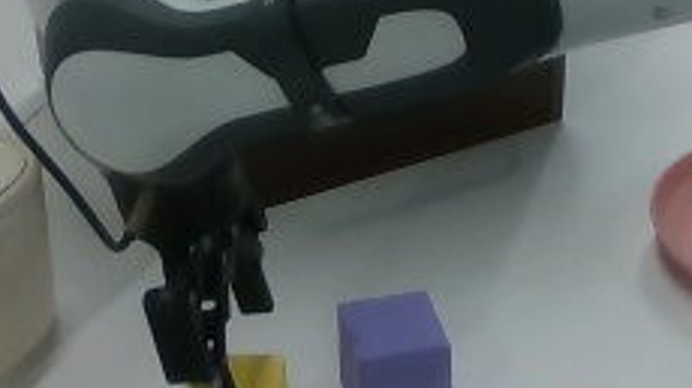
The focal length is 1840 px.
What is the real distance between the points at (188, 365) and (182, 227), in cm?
8.0
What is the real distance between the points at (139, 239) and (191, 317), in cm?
5.4
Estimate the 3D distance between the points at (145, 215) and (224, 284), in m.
0.067
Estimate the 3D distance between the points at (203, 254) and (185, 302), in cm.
4.3
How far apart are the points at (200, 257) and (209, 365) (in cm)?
6.0
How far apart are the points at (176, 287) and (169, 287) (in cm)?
0.4
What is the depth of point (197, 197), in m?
0.989
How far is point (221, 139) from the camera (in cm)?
81.0
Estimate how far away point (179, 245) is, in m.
1.002
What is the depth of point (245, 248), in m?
1.074
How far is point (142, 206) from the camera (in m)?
0.994
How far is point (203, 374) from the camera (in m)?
1.003
